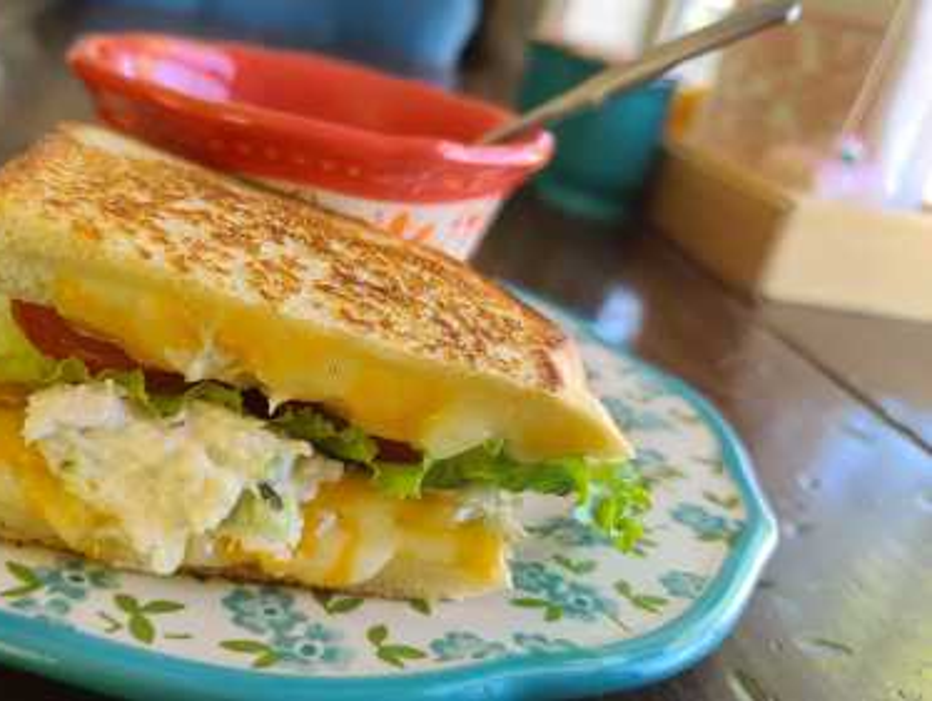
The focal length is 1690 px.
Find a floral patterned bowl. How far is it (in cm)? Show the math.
Pixel: (317, 130)
Edge pixels: (68, 61), (517, 185)
Size in the image = sqrt((517 - 68)**2 + (185 - 61)**2) = 466 px
Real size ~ 10.7 cm
Distance = focal length * real size / size in the image = 1690 * 10.7 / 466 = 38.8 cm
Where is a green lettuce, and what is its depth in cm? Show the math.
Pixel: (487, 467)
Edge pixels: (272, 422), (646, 507)
Size in the image = sqrt((646 - 272)**2 + (507 - 422)**2) = 384 px
Real size ~ 7.1 cm
Distance = focal length * real size / size in the image = 1690 * 7.1 / 384 = 31.2 cm
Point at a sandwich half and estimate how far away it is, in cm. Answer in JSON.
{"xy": [215, 387], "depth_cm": 30.1}
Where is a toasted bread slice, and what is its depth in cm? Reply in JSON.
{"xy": [275, 300], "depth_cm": 30.3}
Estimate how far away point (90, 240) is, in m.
0.299
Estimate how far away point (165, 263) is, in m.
0.300
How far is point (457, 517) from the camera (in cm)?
31.1
